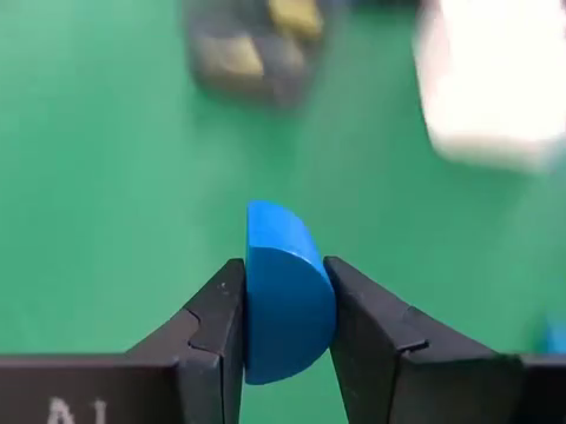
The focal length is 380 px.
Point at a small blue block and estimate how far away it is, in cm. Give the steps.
Location: (290, 305)
Endpoints: (246, 292), (333, 293)
Apparent span = √((333 − 246)² + (293 − 292)²) = 87 px
Actual span ≈ 2.0 cm
Depth = focal length × actual span ÷ apparent span = 380 × 2.0 ÷ 87 = 8.7 cm
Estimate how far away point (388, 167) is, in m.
0.357
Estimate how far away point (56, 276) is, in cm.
27.8
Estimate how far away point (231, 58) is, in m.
0.365
